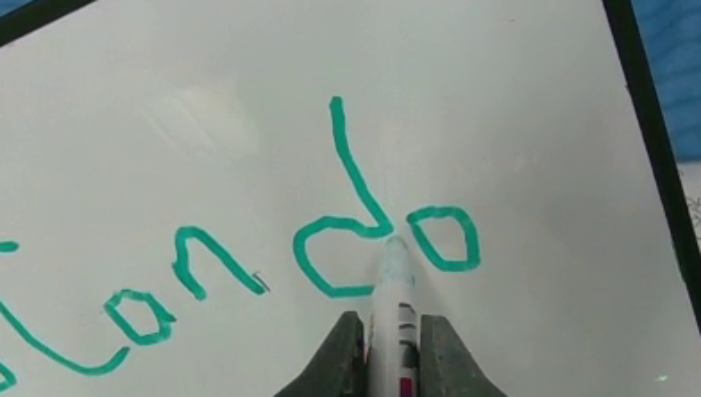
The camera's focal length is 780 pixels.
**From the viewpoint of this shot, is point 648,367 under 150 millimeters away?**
no

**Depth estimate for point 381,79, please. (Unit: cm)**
I'd estimate 17.8 centimeters.

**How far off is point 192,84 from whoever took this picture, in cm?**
Around 18.2 centimeters.

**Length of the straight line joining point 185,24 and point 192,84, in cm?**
approx 1.4 centimeters

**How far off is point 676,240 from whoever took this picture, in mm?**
193 millimeters from the camera.

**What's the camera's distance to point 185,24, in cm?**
The depth is 17.5 centimeters.

